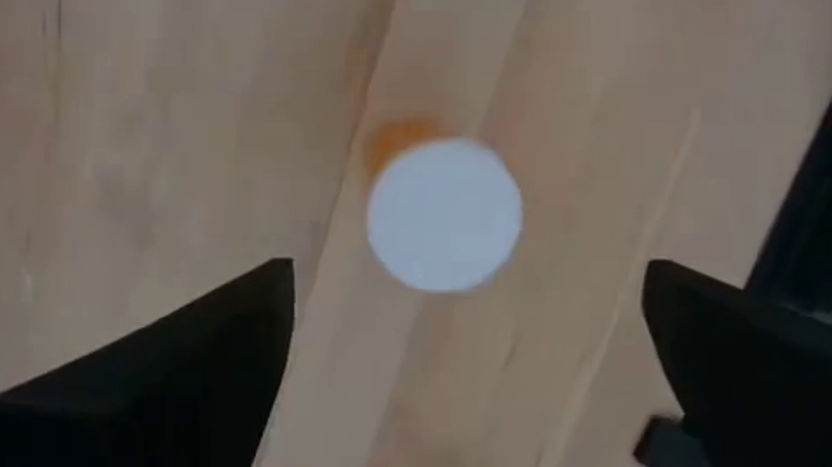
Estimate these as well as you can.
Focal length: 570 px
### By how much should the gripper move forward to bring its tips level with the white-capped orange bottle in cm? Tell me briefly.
Still 6 cm.

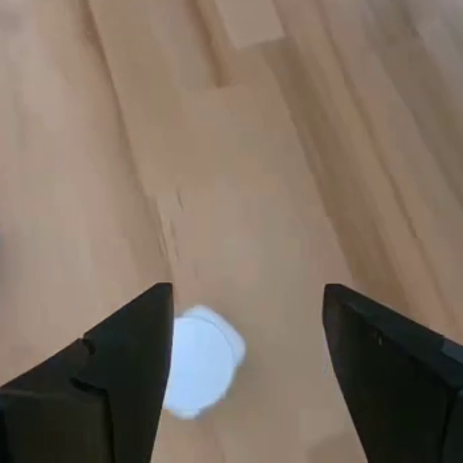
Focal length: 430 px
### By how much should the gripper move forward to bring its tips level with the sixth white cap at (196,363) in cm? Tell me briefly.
Still 5 cm.

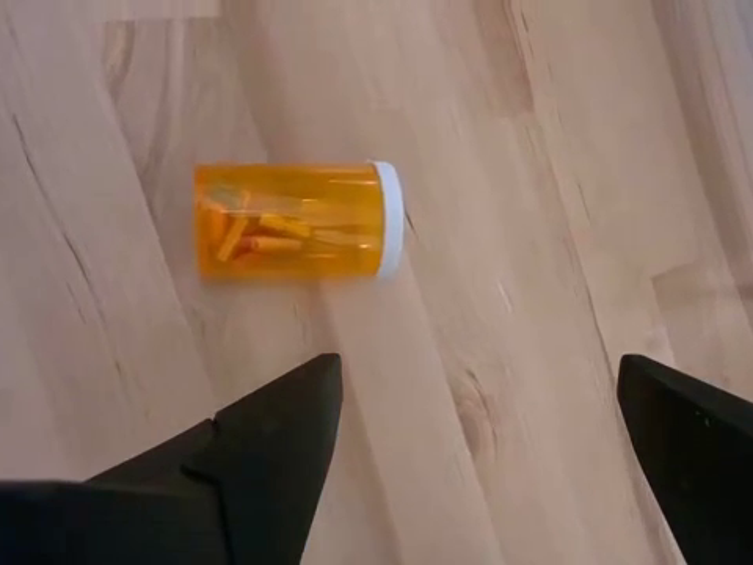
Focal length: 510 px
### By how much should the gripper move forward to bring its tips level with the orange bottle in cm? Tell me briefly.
Still 8 cm.

